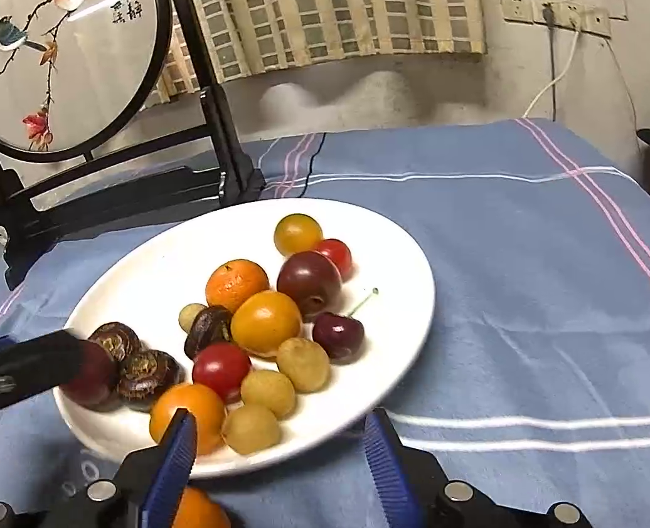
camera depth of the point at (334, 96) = 98.3 cm
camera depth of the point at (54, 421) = 20.2 cm
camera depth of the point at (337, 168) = 46.3 cm
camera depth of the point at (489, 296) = 24.4 cm
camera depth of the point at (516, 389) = 18.1 cm
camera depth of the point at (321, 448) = 17.2 cm
